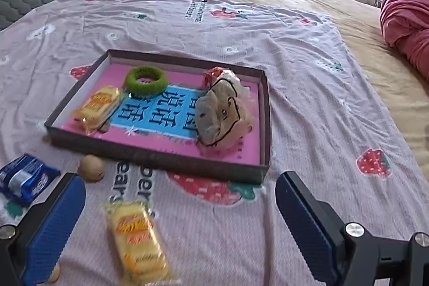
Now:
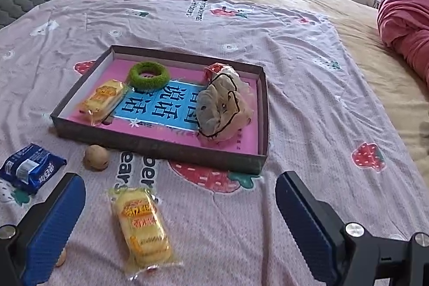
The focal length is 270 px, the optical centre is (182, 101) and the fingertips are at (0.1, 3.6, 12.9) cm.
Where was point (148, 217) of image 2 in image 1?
[144, 233]
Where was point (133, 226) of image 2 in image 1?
[128, 243]
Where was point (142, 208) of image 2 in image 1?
[138, 223]
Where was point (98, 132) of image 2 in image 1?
[92, 141]
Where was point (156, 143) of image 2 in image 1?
[153, 153]
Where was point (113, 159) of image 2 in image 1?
[109, 169]
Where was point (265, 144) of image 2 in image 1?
[267, 151]
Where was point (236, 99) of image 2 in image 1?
[236, 106]
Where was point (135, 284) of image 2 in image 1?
out of view
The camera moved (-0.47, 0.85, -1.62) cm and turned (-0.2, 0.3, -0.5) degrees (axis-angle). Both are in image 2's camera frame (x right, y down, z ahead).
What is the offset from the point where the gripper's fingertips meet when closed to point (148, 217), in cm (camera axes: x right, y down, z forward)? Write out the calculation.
Same point in image 1: (144, 233)
Lens distortion: too large to triangulate
Estimated depth ≈ 23.9 cm
Right of the camera ≈ -3.2 cm
Down from the camera ≈ 11.0 cm
Offset = (right, down, depth) - fingertips = (-3.2, 11.0, 23.9) - (0.1, 3.6, 12.9) = (-3.3, 7.4, 11.0) cm
Between the fingers? no
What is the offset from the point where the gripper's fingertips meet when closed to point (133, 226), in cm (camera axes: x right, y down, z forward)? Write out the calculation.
Same point in image 1: (128, 243)
Lens distortion: too large to triangulate
Estimated depth ≈ 22.8 cm
Right of the camera ≈ -4.5 cm
Down from the camera ≈ 11.6 cm
Offset = (right, down, depth) - fingertips = (-4.5, 11.6, 22.8) - (0.1, 3.6, 12.9) = (-4.6, 8.0, 9.9) cm
Between the fingers? no
